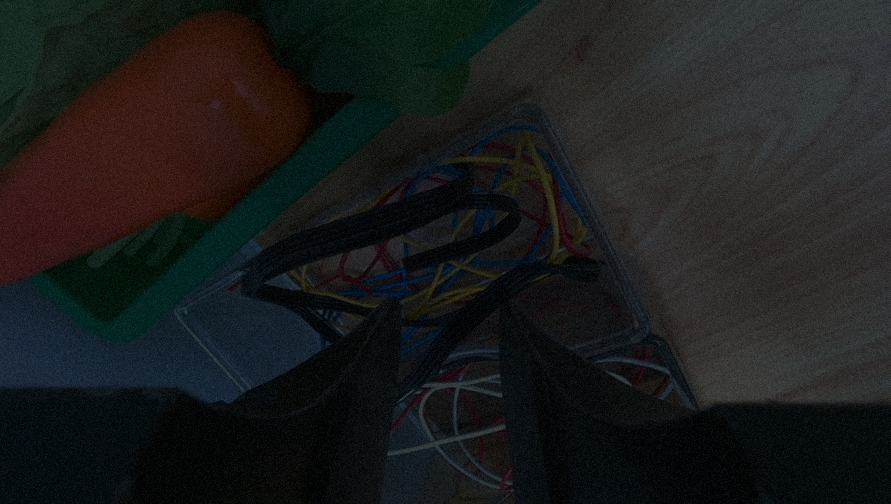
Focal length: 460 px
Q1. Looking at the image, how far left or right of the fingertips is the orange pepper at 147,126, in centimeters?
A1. left by 8 cm

